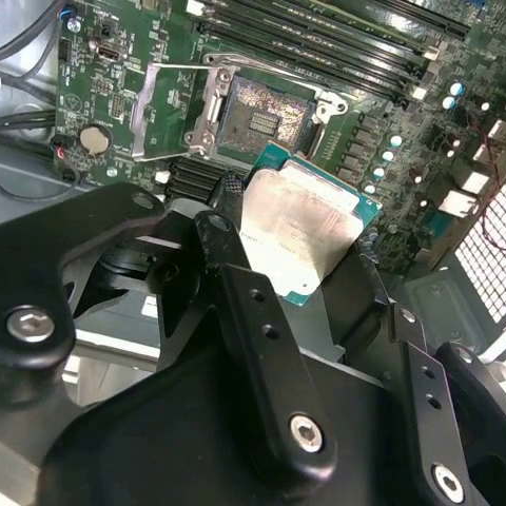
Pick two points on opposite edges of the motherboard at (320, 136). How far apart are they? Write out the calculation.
Physical size ≈ 30.1 cm
Edge pixels: (57, 136), (478, 136)
Size in the image = 478 - 57 = 421 px
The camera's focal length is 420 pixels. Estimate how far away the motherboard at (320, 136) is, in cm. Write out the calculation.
Depth = focal length × physical size / size in the image = 420 × 30.1 / 421 = 30.0 cm
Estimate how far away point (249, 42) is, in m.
0.265
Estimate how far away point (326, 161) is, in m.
0.313
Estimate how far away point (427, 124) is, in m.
0.294
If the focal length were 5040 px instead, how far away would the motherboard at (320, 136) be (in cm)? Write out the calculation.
Depth = focal length × physical size / size in the image = 5040 × 30.1 / 421 = 360.3 cm
